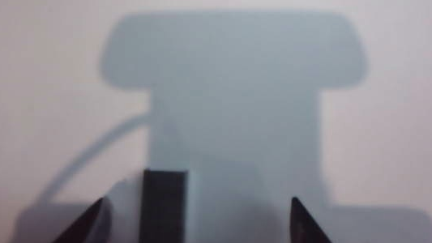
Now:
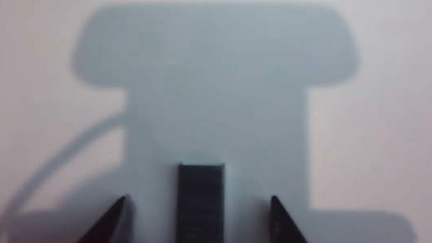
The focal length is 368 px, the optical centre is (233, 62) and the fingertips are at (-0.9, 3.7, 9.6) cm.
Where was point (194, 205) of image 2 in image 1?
[157, 208]
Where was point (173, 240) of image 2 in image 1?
[137, 241]
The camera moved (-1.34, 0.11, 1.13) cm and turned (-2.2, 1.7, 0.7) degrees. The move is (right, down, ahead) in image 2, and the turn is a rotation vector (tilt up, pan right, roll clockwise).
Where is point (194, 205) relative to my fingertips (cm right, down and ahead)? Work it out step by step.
In image 1: (157, 208)
Lens distortion: small
With the camera's turn undone = (157, 208) rotated by (2.2, -1.7, -0.7) degrees = (148, 194)
Disparity in x = 148 − 194 = -46 px
Pixels from centre = 148 − 233 = -85 px
Depth = (focal length × move right − pixels from centre × move ahead) / disparity = (368 × (-1.34) − (-85) × 1.13) / (-46) = (-493.12 − (-96.05)) / (-46) = -397.07 / (-46) = 8.6 cm
Right of the camera = (x − centre x) × depth / focal length = (194 − 233) × 8.6 / 368 = -0.9 cm
Down from the camera = (y − centre y) × depth / focal length = (205 − 62) × 8.6 / 368 = 3.3 cm
Offset = (right, down, depth) − fingertips = (-0.9, 3.3, 8.6) − (-0.9, 3.7, 9.6) = (0.0, -0.4, -1.0) cm
Would closing now pinch that exact spot? yes
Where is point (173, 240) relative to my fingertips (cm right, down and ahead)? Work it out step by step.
In image 1: (137, 241)
Lens distortion: small
With the camera's turn undone = (137, 241) rotated by (2.2, -1.7, -0.7) degrees = (129, 226)
Disparity in x = 129 − 173 = -44 px
Pixels from centre = 129 − 233 = -104 px
Depth = (focal length × move right − pixels from centre × move ahead) / disparity = (368 × (-1.34) − (-104) × 1.13) / (-44) = (-493.12 − (-117.52)) / (-44) = -375.6 / (-44) = 8.5 cm
Right of the camera = (x − centre x) × depth / focal length = (173 − 233) × 8.5 / 368 = -1.4 cm
Down from the camera = (y − centre y) × depth / focal length = (240 − 62) × 8.5 / 368 = 4.1 cm
Offset = (right, down, depth) − fingertips = (-1.4, 4.1, 8.5) − (-0.9, 3.7, 9.6) = (-0.5, 0.4, -1.1) cm
Would closing now pinch that exact spot? yes
